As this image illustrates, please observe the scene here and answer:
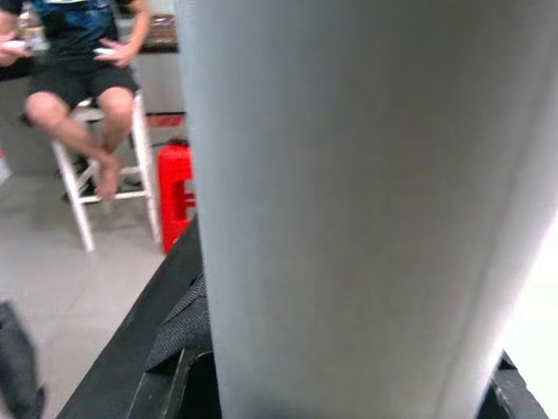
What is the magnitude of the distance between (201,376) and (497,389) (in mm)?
52

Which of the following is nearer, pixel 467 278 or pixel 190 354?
pixel 467 278

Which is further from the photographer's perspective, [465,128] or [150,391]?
[150,391]

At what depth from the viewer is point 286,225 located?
4.5 cm

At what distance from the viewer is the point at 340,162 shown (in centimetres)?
3.9

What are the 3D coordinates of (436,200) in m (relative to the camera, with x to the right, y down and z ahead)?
(0.018, -0.001, 0.040)

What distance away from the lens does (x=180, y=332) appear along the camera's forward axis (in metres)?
0.072

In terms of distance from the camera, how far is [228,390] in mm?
61

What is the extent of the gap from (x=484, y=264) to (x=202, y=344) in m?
0.051

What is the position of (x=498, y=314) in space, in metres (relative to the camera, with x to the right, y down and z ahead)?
(0.032, 0.015, 0.051)

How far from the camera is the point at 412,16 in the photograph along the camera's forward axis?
0.034 meters

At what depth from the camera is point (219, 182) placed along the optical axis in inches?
1.86

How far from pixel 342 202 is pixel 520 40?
0.078ft

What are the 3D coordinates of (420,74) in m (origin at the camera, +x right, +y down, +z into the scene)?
(0.014, -0.013, 0.035)

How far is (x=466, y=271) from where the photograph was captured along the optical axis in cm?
4.5

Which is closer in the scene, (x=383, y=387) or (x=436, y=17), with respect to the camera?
(x=436, y=17)

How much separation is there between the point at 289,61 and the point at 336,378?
0.147ft

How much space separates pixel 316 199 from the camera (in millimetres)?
42

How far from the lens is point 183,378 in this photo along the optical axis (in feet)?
0.206

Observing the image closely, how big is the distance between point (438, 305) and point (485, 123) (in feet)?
0.079
